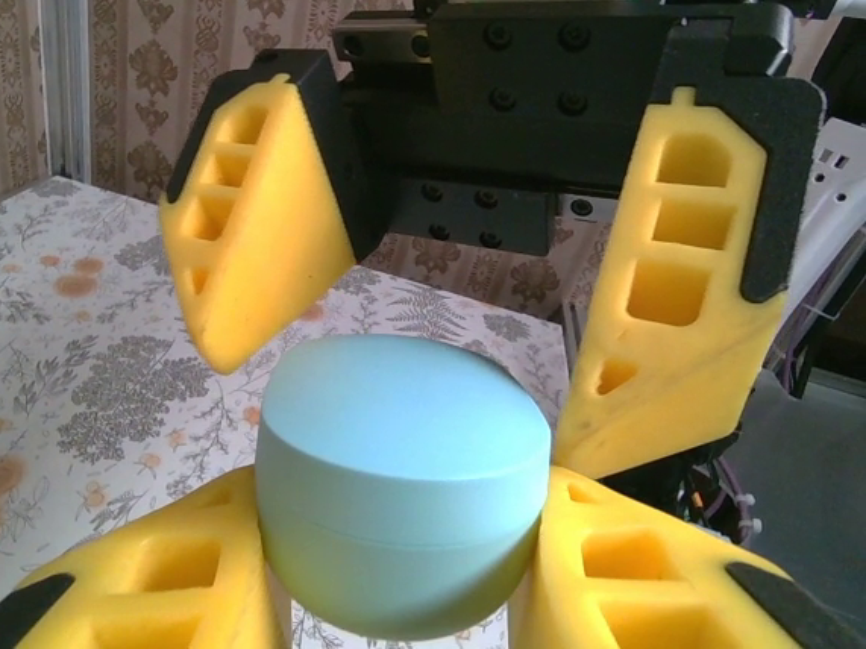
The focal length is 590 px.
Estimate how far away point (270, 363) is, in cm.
57.3
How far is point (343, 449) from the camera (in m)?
0.067
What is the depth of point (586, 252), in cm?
77.8
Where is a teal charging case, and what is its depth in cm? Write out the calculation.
Pixel: (402, 448)
Endpoints: (257, 474), (544, 503)
Span in pixels = sqrt((544 - 257)^2 + (503 - 474)^2) = 288 px
Real span: about 3.5 cm
Distance = focal length * real span / span in pixels = 590 * 3.5 / 288 = 7.2 cm
